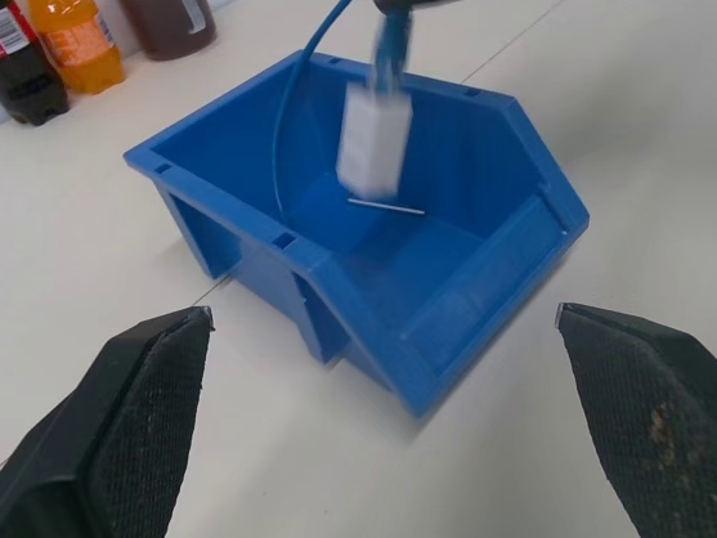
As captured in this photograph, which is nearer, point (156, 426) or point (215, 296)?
point (156, 426)

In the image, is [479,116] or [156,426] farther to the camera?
[479,116]

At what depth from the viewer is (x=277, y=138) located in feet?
0.95

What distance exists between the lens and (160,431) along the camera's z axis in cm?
7.5

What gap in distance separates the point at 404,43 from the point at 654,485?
0.505 feet

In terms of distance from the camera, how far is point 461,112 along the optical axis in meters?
0.23

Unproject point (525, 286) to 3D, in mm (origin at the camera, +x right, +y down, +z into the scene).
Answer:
(67, 7, 207)

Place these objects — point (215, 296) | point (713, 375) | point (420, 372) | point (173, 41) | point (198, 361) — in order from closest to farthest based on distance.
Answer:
1. point (713, 375)
2. point (198, 361)
3. point (420, 372)
4. point (215, 296)
5. point (173, 41)

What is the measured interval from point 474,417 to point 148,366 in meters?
0.15

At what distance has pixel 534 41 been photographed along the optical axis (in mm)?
443

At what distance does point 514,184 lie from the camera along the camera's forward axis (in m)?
0.23

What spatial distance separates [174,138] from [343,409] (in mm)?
157

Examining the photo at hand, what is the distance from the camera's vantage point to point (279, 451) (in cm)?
20.2

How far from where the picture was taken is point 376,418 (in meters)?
0.21

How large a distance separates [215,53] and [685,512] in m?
0.59

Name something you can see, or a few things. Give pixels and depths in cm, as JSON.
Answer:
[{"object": "bin", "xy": [487, 287], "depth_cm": 20.2}, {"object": "white coupler", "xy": [373, 142], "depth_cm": 19.9}]

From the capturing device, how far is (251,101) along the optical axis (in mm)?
273

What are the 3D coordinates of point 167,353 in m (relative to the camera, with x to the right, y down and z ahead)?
(-0.030, 0.013, 0.079)
